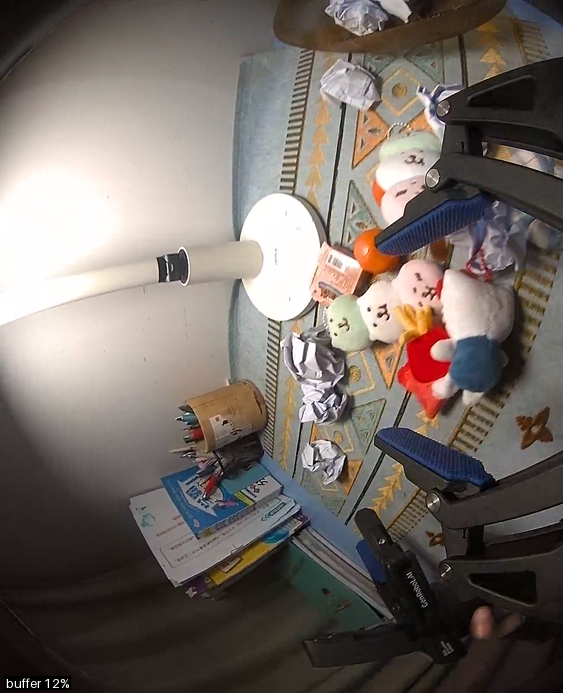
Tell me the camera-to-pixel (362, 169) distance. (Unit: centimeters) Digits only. 21
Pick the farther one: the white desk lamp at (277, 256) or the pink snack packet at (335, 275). white desk lamp
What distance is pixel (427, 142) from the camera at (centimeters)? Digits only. 14
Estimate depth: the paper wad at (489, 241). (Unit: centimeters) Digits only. 13
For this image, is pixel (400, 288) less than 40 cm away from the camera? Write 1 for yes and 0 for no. 1
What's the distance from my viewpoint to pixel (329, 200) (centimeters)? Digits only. 25
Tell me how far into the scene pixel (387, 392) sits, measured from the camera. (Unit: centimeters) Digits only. 26
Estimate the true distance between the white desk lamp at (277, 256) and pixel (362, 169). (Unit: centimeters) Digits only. 14
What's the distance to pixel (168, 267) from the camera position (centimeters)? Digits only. 26
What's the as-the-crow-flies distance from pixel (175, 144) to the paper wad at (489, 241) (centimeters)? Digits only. 36
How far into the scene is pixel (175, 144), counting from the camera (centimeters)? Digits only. 24
